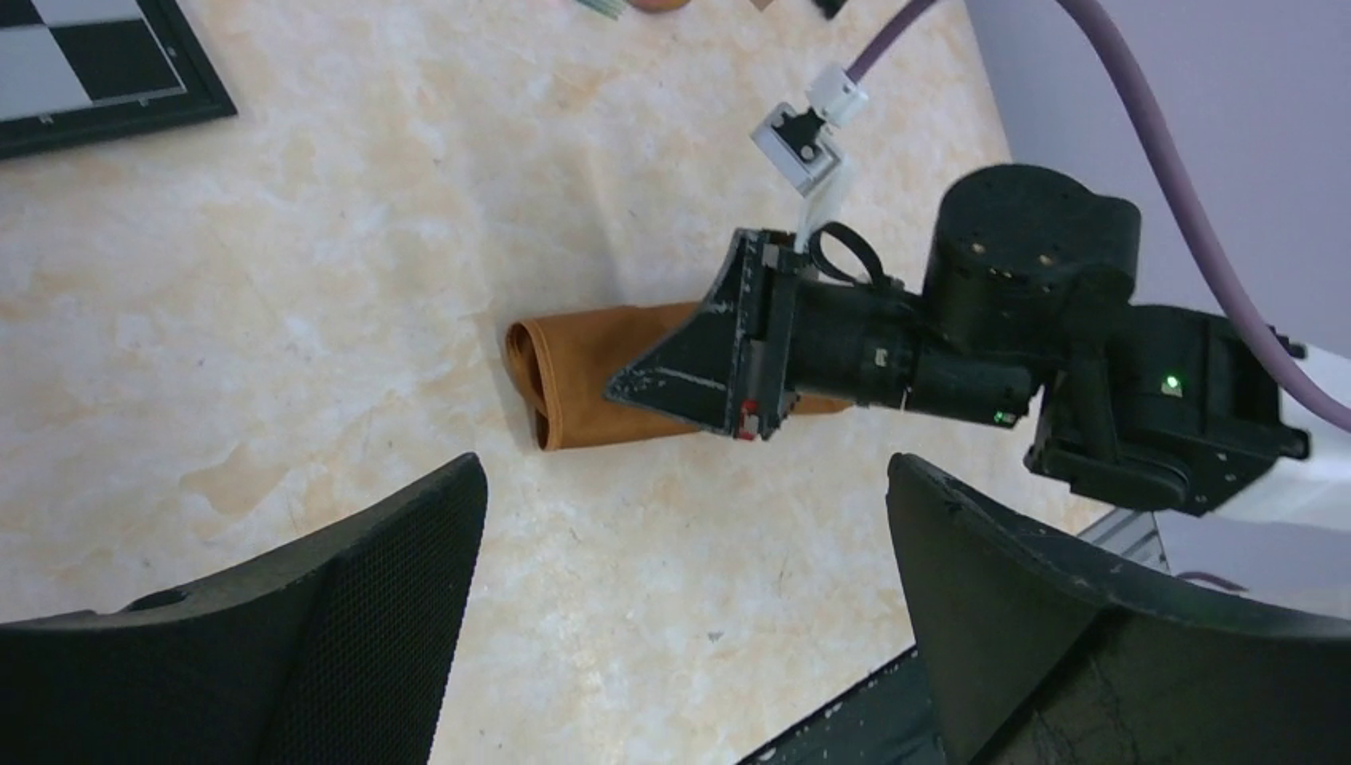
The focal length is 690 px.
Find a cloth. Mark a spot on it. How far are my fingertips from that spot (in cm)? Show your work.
Where the fingertips would meet: pixel (686, 472), depth ≈ 14.9 cm
Cloth: pixel (569, 349), depth ≈ 38.0 cm
Forward = object depth - fingertip depth = 38.0 - 14.9 = 23.1 cm
Right of the fingertips ≈ -6.5 cm
Down from the fingertips ≈ -3.7 cm
Straight-line distance = √(forward² + right² + down²) = √(23.1² + (-6.5)² + (-3.7)²) = 24.3 cm
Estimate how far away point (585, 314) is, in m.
0.403
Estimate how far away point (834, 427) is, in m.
0.534
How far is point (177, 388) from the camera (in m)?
0.308
